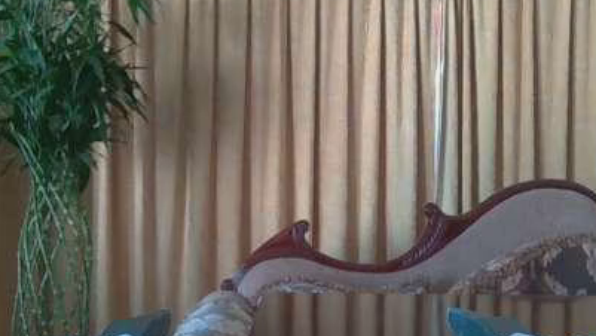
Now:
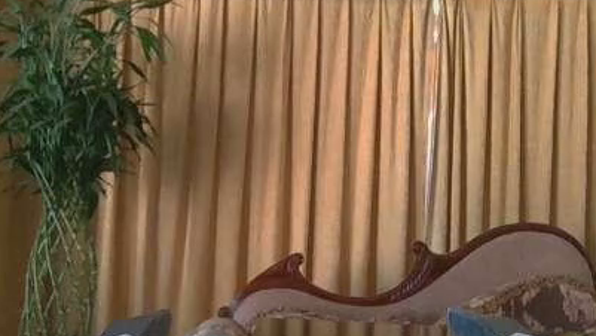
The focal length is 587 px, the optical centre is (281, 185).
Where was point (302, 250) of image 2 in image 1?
[307, 217]
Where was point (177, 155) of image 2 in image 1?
[172, 122]
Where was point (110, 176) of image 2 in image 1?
[101, 146]
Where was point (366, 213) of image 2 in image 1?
[373, 175]
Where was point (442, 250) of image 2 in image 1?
[454, 211]
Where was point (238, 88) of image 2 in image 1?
[233, 48]
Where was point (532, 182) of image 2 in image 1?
[547, 136]
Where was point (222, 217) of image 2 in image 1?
[222, 186]
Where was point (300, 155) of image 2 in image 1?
[302, 117]
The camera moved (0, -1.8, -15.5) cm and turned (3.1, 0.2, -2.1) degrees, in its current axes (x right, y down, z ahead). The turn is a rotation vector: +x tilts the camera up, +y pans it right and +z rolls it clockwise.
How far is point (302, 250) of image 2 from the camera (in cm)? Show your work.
Match in image 1: (307, 217)
Lens distortion: small
With the camera's turn undone = (307, 217) rotated by (-3.1, -0.2, 2.1) degrees = (303, 250)
Parallax in x = 303 − 302 = 1 px, too small to triangulate
Estimated depth ≈ 317.6 cm
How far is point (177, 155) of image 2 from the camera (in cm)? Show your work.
Match in image 1: (172, 122)
Lens distortion: small
With the camera's turn undone = (172, 122) rotated by (-3.1, -0.2, 2.1) degrees = (172, 150)
Parallax in x = 172 − 177 = -5 px, too small to triangulate
Estimated depth ≈ 326.4 cm
